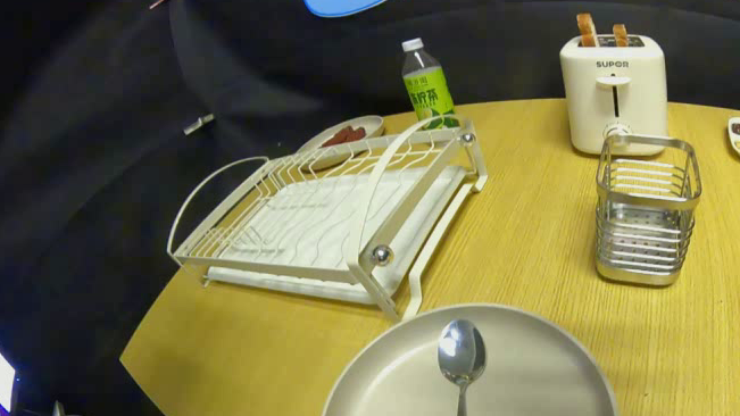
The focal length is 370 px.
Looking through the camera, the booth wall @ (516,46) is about 653 mm away.
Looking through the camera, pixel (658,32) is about 482 mm away.
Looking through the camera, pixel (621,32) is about 343 mm away.
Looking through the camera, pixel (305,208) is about 582 mm away.
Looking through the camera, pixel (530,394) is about 189 mm away.
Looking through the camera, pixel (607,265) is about 236 mm away.
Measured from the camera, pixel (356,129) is 826 mm away.
